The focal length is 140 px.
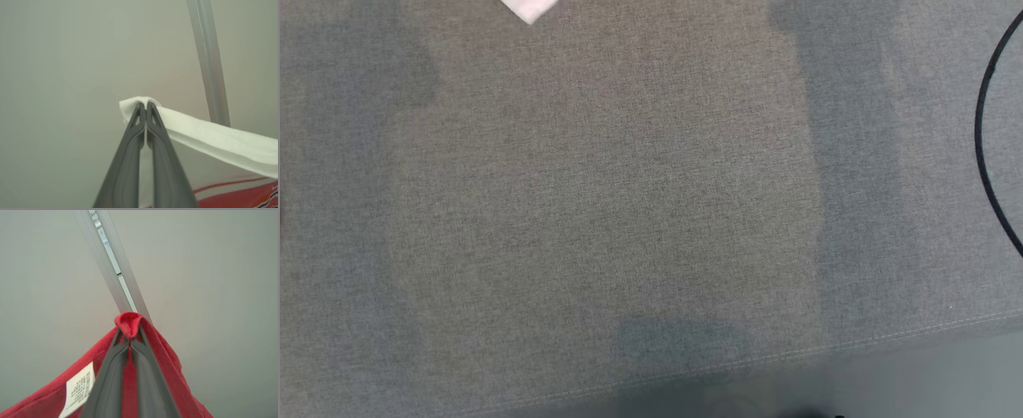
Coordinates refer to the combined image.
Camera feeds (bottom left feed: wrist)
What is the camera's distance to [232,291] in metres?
0.43

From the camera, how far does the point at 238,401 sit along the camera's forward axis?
536 mm

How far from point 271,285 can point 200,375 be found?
0.34 meters

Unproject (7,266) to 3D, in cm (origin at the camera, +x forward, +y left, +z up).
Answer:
(44.0, 44.9, 16.5)

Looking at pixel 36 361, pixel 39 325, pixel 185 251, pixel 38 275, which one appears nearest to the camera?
pixel 185 251

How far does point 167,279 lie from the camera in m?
0.43

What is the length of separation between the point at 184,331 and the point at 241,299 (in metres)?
0.18

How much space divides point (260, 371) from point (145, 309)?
43.3 centimetres

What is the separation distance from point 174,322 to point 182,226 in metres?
0.27

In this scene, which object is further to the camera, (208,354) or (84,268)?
(208,354)

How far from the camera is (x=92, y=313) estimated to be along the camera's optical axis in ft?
1.55

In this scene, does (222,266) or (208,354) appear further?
(208,354)

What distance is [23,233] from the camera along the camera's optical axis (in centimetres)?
41.3

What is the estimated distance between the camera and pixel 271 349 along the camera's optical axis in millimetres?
471

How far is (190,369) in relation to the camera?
19.92 inches

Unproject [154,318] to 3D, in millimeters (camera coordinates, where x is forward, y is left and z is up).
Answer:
(462, -49, -16)

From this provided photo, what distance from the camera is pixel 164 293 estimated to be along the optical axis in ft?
1.45
